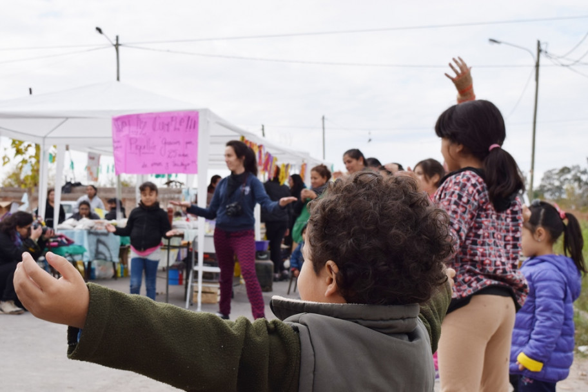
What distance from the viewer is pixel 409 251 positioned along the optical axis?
119 centimetres

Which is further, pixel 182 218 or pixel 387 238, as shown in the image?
pixel 182 218

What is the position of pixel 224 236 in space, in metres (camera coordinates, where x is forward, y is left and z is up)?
(5.75, 0.72, -0.43)

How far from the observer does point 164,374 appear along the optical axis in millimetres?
1009

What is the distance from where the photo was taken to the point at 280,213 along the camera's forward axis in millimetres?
9547

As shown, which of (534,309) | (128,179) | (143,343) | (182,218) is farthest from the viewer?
(128,179)

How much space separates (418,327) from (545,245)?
7.69 ft

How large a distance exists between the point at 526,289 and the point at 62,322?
187 centimetres

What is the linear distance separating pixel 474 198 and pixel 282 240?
8059mm

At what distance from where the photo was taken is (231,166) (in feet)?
19.2

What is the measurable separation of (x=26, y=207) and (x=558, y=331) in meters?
8.68

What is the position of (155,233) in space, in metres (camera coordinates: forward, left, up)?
(6.65, 1.66, -0.45)

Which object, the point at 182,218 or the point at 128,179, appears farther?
the point at 128,179

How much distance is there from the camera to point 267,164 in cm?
1098

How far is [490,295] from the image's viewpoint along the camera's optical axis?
212cm

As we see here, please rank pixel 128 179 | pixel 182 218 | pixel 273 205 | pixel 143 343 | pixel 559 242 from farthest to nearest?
pixel 128 179, pixel 559 242, pixel 182 218, pixel 273 205, pixel 143 343

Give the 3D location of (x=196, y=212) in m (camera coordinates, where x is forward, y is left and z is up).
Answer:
(5.85, 1.03, -0.17)

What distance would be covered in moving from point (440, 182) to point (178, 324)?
1.63m

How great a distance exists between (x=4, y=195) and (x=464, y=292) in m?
12.5

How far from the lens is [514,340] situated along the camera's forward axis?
10.2ft

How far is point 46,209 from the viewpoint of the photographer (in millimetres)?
10695

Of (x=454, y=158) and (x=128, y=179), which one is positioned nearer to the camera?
(x=454, y=158)

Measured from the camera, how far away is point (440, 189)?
225 centimetres
